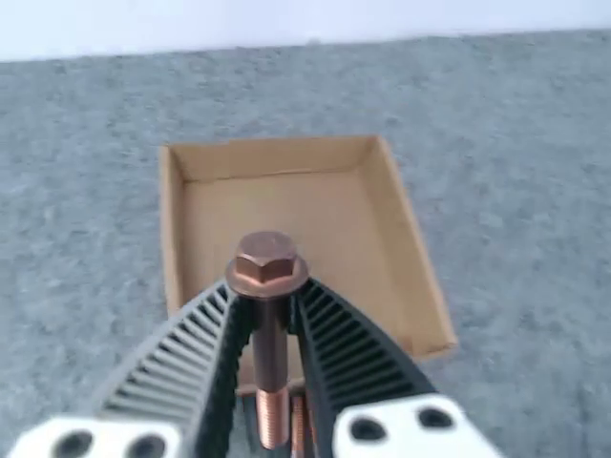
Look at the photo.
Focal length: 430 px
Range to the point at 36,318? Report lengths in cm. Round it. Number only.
27
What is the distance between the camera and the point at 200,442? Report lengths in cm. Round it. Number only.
7
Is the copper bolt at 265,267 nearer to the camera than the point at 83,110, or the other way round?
copper bolt at 265,267
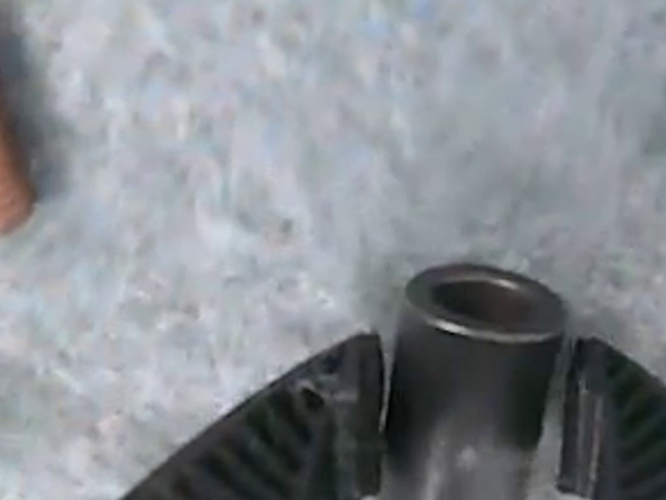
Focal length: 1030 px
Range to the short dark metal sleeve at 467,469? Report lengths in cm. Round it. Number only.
11
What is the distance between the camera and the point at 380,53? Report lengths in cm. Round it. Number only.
11
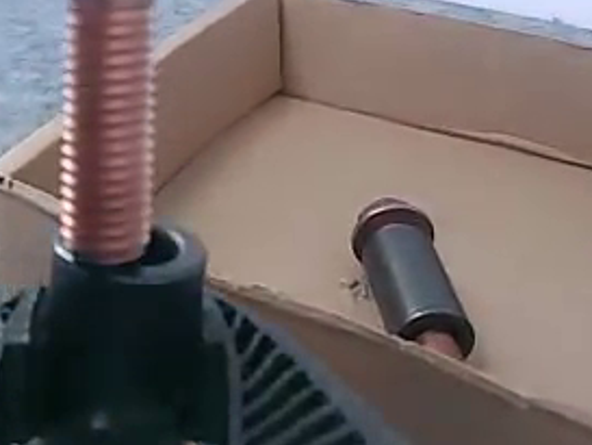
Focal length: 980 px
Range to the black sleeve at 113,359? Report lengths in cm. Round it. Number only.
11
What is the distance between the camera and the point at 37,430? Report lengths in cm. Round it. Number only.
11
